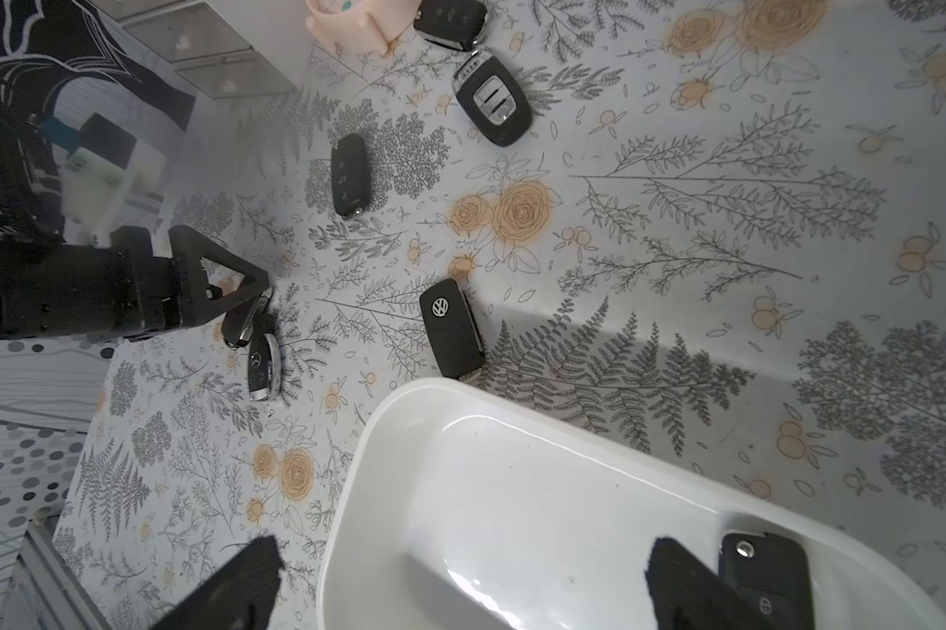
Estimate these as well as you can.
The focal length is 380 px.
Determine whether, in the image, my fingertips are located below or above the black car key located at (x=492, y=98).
The fingertips appear below the black car key located at (x=492, y=98) in the image.
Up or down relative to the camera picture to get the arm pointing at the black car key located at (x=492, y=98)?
Up, as the camera sees it.
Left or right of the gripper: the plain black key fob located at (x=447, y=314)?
Should be left.
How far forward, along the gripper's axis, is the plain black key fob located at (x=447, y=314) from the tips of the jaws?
17.9 cm more.
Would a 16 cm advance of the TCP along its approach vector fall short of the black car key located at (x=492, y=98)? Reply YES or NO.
YES
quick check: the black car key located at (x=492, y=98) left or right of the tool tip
From what I can see, right.
